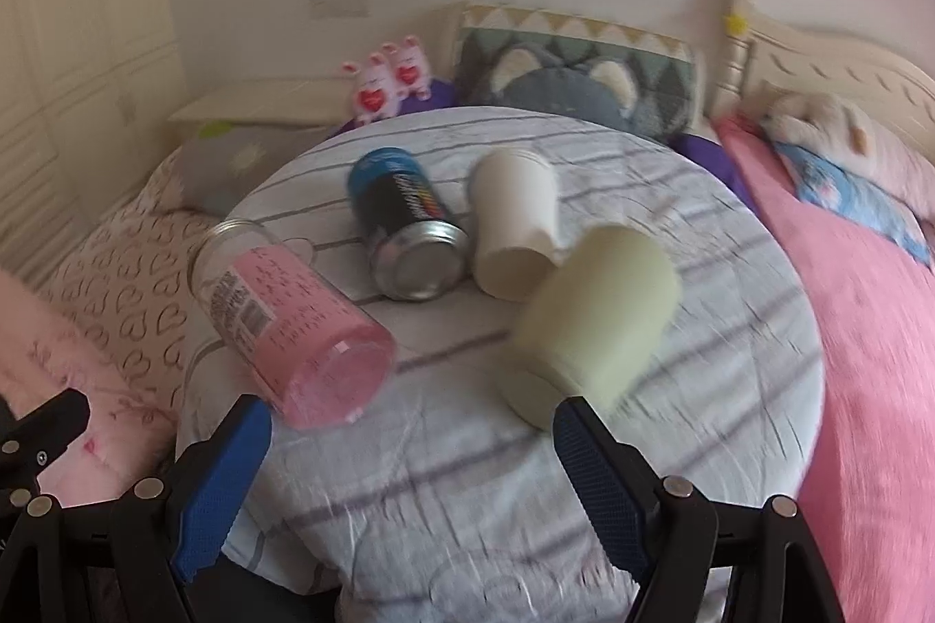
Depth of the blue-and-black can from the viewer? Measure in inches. Around 9.6 in
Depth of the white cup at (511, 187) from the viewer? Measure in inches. Around 10.7 in
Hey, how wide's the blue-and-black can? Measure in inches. Around 2.2 in
